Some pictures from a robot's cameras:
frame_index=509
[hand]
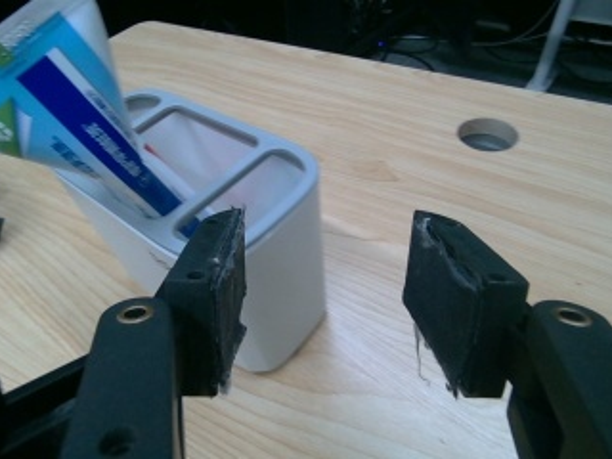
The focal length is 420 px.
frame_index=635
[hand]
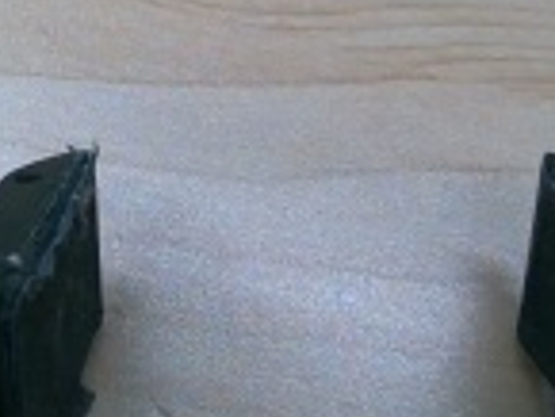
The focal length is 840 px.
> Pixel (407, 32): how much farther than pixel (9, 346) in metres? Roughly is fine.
0.07 m
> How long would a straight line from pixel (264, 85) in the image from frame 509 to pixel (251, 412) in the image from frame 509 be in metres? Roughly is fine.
0.35 m
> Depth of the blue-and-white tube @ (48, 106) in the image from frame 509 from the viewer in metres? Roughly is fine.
0.12 m
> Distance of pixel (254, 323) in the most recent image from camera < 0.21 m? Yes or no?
Yes
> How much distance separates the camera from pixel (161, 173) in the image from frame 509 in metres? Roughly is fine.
0.17 m
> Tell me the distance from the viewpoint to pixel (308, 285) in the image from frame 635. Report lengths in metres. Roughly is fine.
0.11 m
